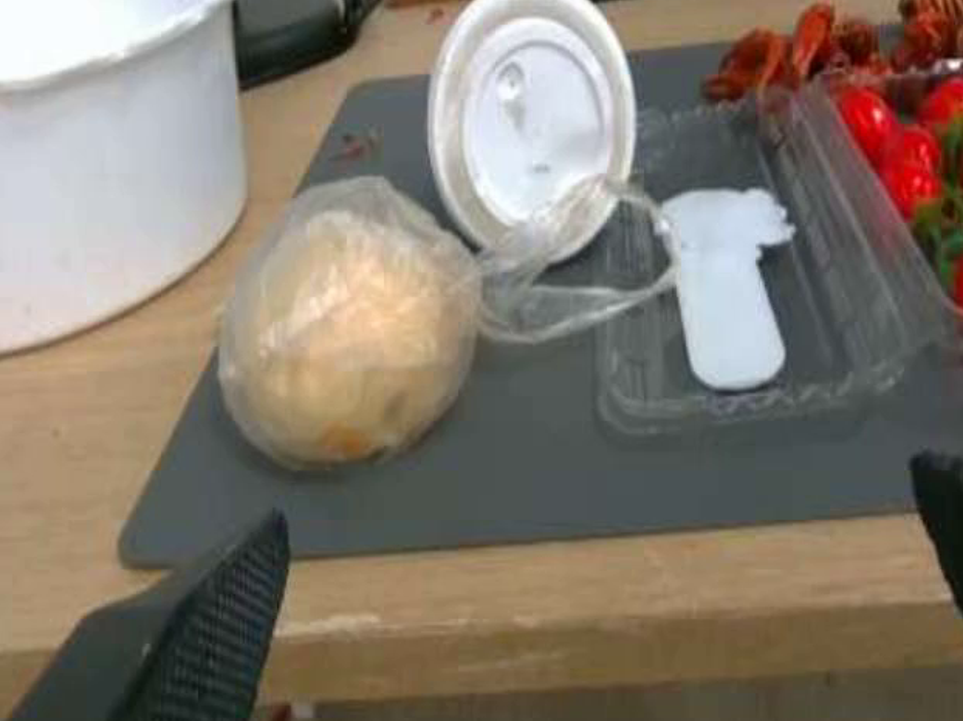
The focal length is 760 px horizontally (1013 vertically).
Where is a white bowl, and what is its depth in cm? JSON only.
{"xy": [19, 136], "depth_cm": 29.6}
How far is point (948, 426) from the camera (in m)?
0.245
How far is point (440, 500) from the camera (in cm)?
24.9
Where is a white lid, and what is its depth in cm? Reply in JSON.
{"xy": [530, 82], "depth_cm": 31.1}
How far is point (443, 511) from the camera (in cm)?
24.6
